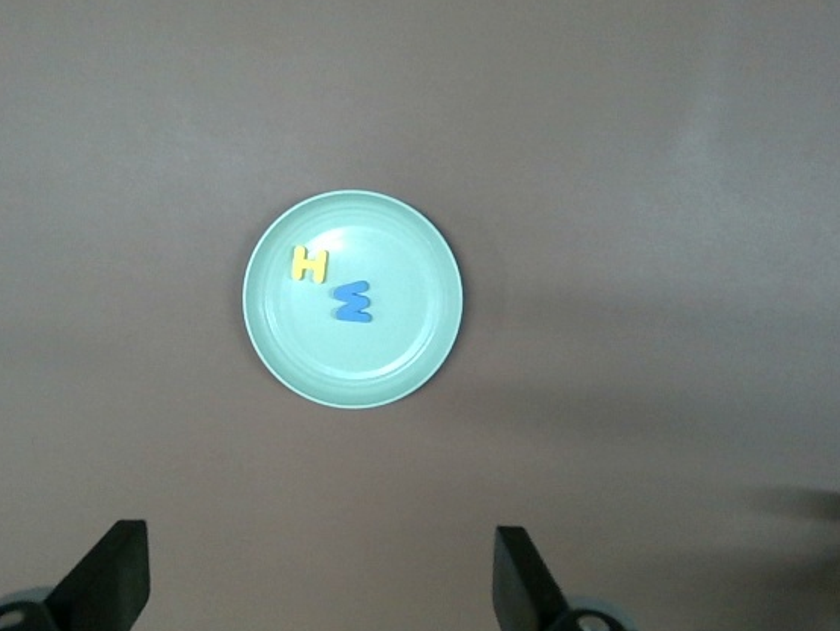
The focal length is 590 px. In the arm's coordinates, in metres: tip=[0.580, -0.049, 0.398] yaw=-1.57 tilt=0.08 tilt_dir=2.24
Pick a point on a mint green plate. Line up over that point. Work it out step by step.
Mint green plate: at (401, 357)
Going straight down, the gripper lands at: (374, 341)
Offset right in the image ≈ 0.025 m
Offset up in the image ≈ -0.015 m
Image right, in the arm's axes = (cos(yaw), sin(yaw)) = (cos(-1.57), sin(-1.57)) = (0.001, -1.000)
Image up, in the arm's axes = (-sin(yaw), cos(yaw)) = (1.000, 0.001)
Move = offset right · image right + offset up · image up = 0.025 · (0.001, -1.000) + (-0.015) · (1.000, 0.001) = (-0.015, -0.025) m
Goal = tip + move = (0.580, -0.049) + (-0.015, -0.025) = (0.565, -0.074) m
Length of the move = √((-0.015)² + (-0.025)²) = 0.029 m
Already lined up (within 0.02 m)? 0.029 ≥ 0.02, so no
